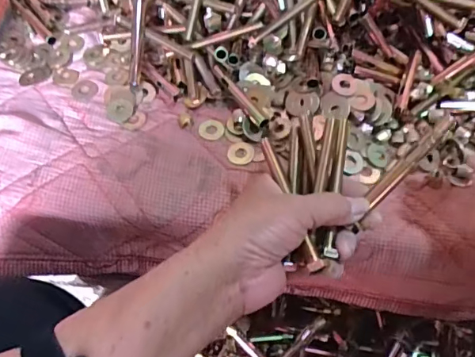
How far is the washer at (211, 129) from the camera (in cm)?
43.8
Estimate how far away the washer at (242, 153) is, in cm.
42.3
